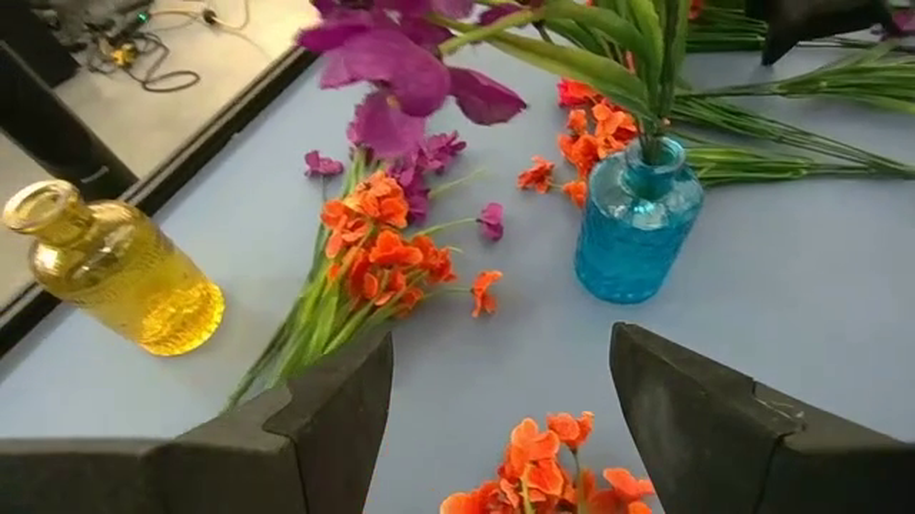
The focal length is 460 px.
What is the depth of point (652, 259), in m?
0.270
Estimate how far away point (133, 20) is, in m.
2.367
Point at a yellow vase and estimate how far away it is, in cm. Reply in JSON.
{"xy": [109, 264], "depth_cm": 26.1}
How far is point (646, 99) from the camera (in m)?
0.175
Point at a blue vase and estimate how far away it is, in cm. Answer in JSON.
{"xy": [644, 204], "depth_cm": 25.0}
